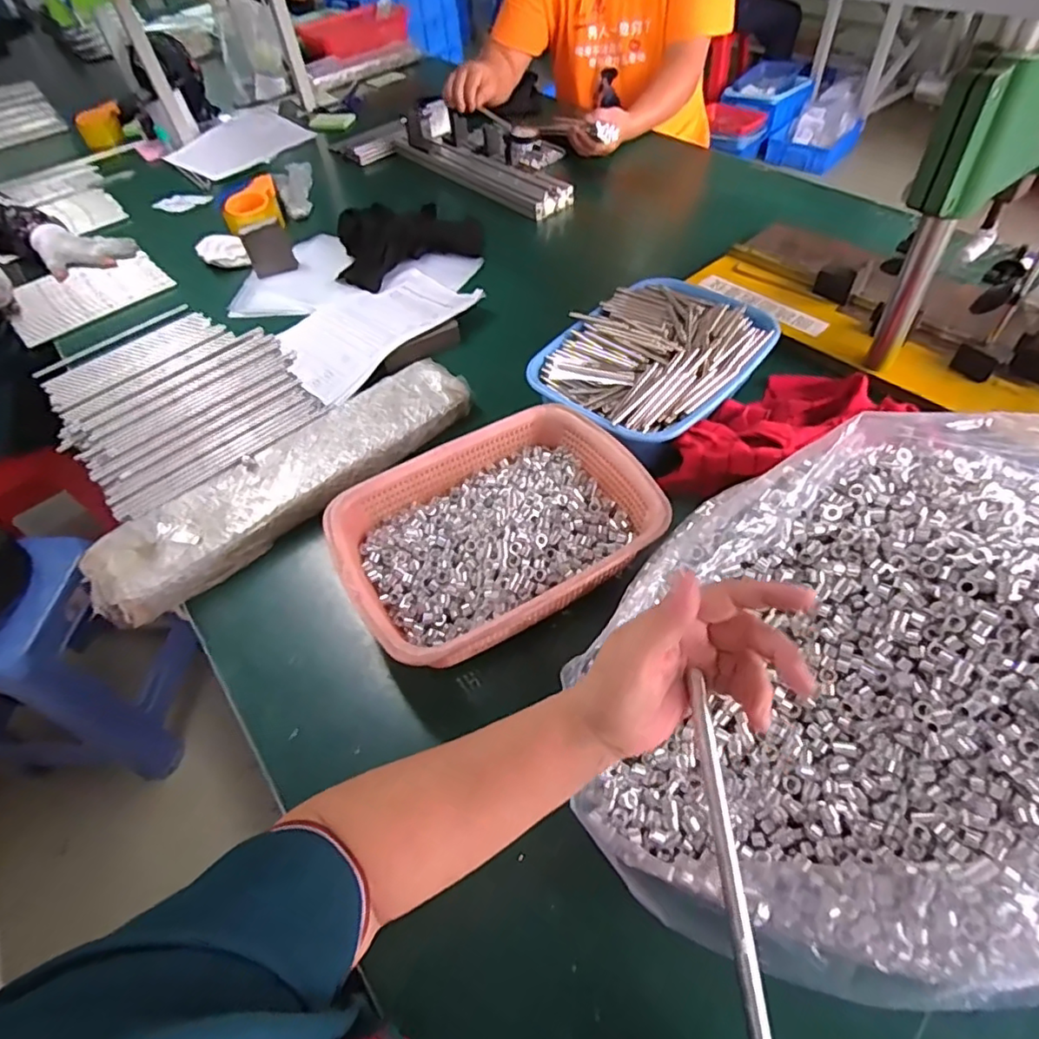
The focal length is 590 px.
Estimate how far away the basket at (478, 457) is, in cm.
58.6
